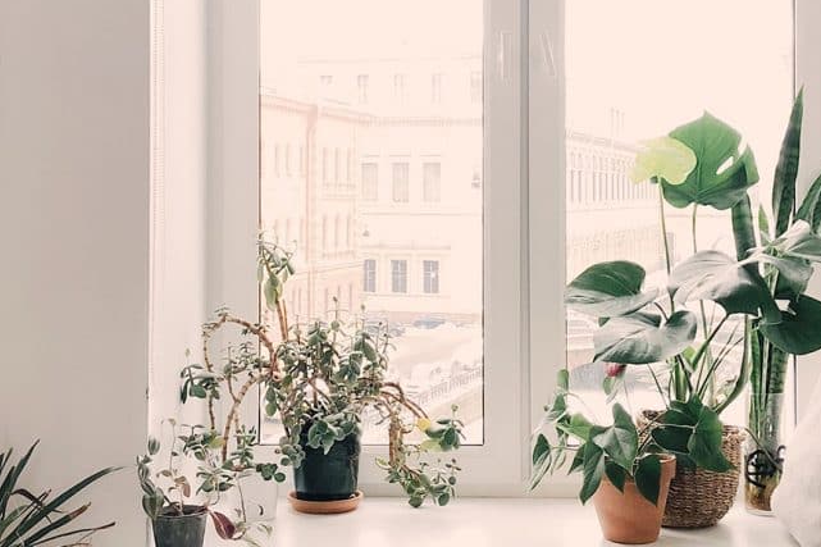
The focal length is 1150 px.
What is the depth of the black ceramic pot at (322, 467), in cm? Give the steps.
Opposite edges: (309, 424), (309, 501)
True span ≈ 14.3 cm
Apparent span = 501 - 424 = 77 px
Depth = focal length × true span / apparent span = 1150 × 14.3 / 77 = 213.6 cm
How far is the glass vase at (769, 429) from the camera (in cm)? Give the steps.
Opposite edges: (771, 342), (761, 511)
True span ≈ 30.7 cm
Apparent span = √((771 - 761)² + (511 - 342)²) = 169 px
Depth = focal length × true span / apparent span = 1150 × 30.7 / 169 = 208.9 cm
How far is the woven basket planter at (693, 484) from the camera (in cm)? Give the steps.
Opposite edges: (723, 425), (700, 529)
True span ≈ 18.9 cm
Apparent span = √((723 - 700)² + (529 - 425)²) = 107 px
Depth = focal length × true span / apparent span = 1150 × 18.9 / 107 = 203.1 cm
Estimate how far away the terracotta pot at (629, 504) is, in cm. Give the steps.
Opposite edges: (659, 455), (659, 535)
True span ≈ 13.6 cm
Apparent span = 535 - 455 = 80 px
Depth = focal length × true span / apparent span = 1150 × 13.6 / 80 = 195.5 cm
